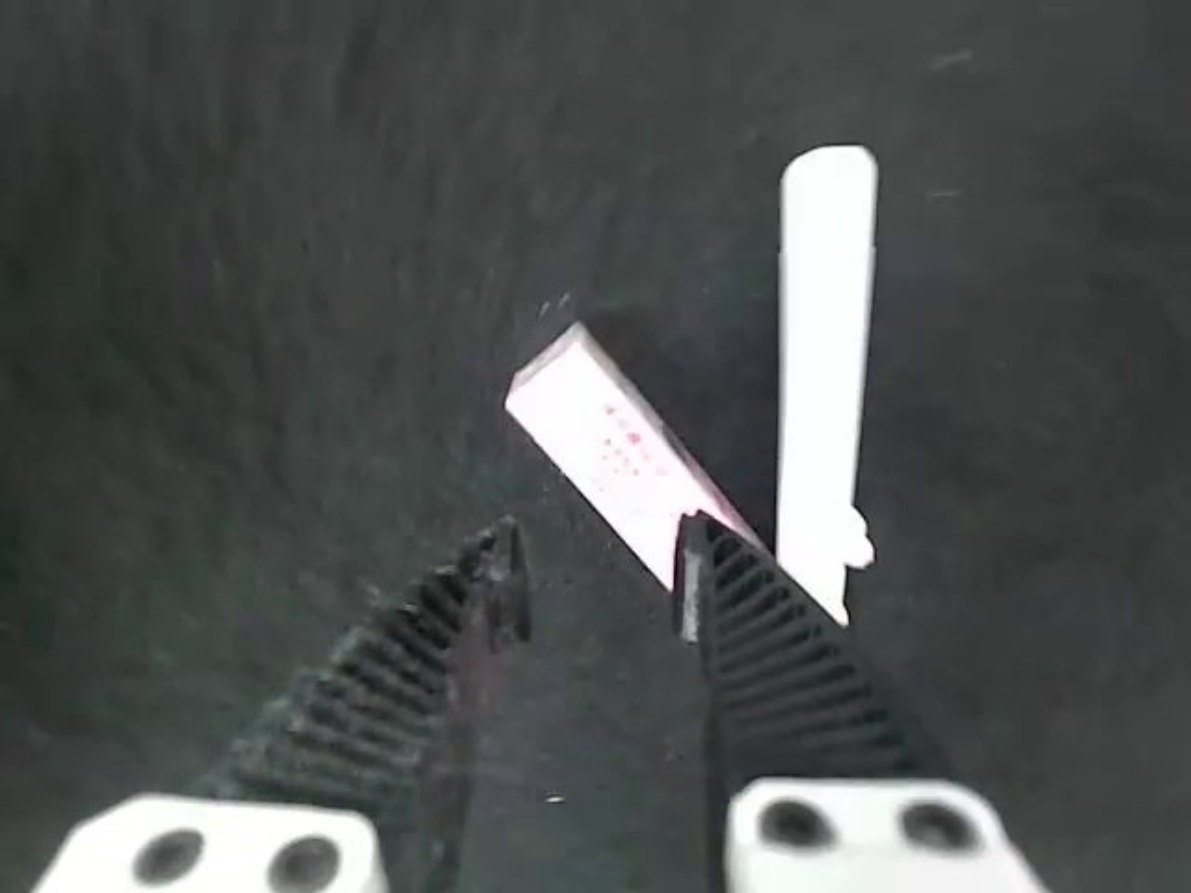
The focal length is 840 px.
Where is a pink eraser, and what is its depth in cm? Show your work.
Location: (624, 449)
Endpoints: (591, 505), (672, 435)
Size in the image = sqrt((672 - 591)^2 + (505 - 435)^2) = 107 px
Actual size: about 1.9 cm
Distance from the camera = focal length * actual size / size in the image = 840 * 1.9 / 107 = 14.9 cm
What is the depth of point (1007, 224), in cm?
14.8
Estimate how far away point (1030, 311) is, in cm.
15.2
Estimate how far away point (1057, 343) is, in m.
0.154
